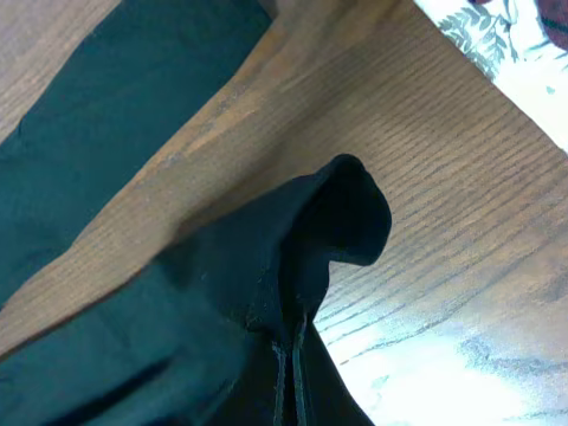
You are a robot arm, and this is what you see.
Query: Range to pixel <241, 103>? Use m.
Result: approximately 0.24 metres
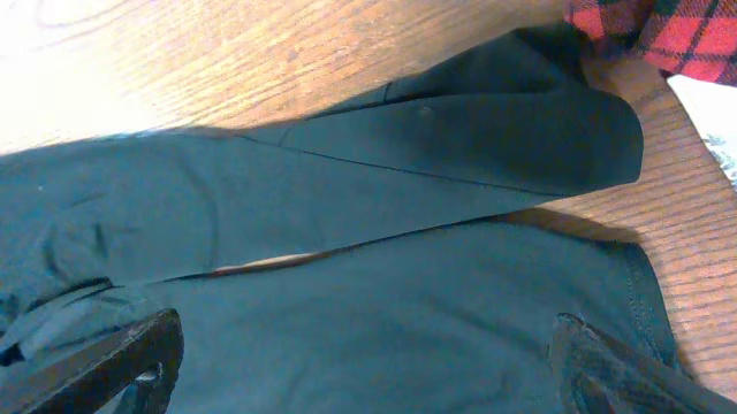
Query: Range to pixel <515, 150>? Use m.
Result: approximately 0.18 metres
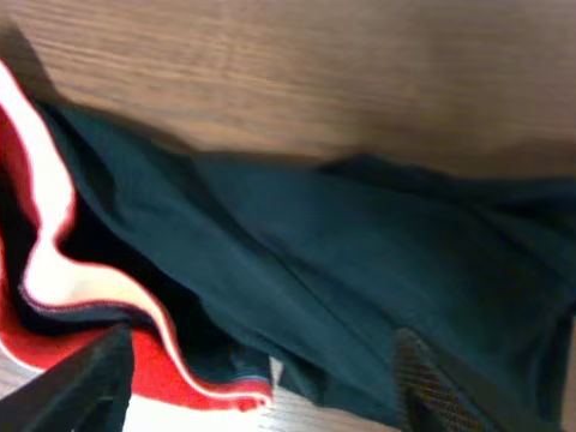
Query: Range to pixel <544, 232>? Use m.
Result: approximately 0.22 metres
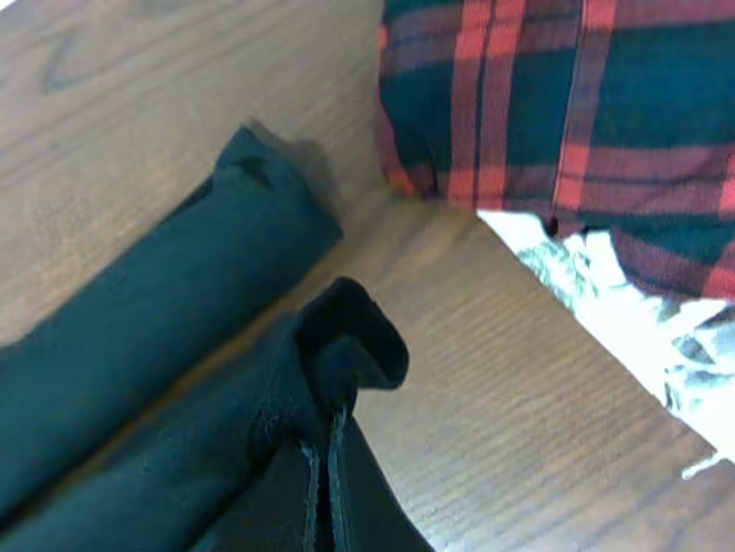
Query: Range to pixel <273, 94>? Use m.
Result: approximately 0.31 metres
